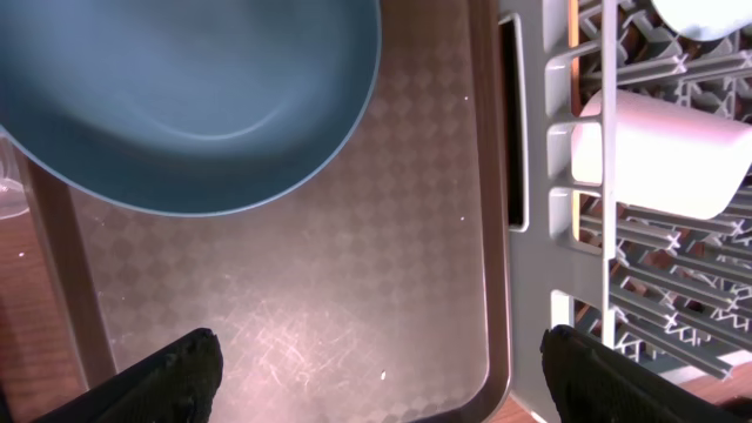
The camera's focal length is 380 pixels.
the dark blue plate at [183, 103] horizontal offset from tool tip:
Left 4.8 in.
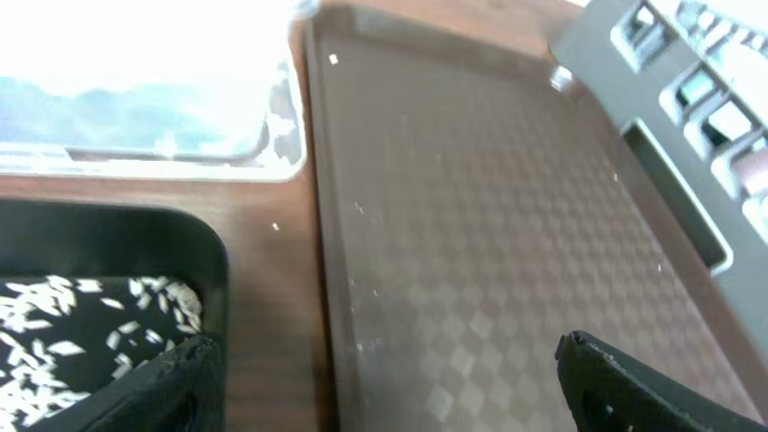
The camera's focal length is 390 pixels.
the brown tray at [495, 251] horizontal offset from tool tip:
Right 2.7 in.
